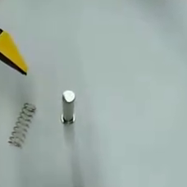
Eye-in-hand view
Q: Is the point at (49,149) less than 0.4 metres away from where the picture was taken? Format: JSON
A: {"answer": true}
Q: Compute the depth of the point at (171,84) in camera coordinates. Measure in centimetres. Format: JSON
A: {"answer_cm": 25.5}
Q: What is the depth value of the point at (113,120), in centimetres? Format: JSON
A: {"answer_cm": 21.0}
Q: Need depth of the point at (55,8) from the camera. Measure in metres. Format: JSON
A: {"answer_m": 0.311}
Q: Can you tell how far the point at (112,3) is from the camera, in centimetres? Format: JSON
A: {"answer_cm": 34.5}
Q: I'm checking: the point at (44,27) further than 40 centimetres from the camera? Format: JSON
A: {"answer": false}
